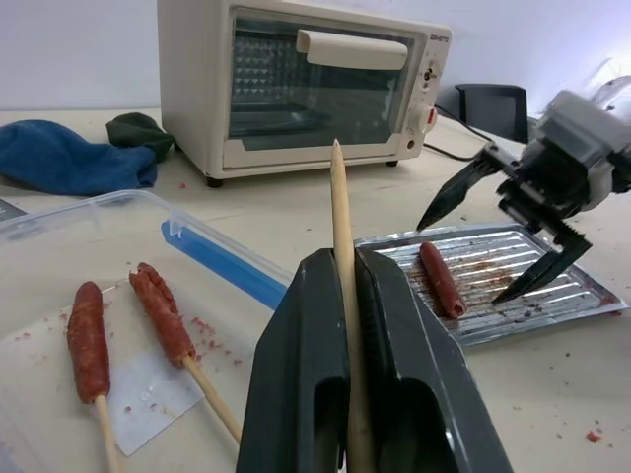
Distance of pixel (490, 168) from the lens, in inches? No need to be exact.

About 13in.

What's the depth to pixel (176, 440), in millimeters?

About 203mm.

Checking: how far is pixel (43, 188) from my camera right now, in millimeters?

About 390mm.

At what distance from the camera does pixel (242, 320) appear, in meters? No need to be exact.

About 0.28m.

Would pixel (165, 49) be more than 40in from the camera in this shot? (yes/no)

No.

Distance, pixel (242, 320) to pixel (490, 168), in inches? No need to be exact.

About 10in.

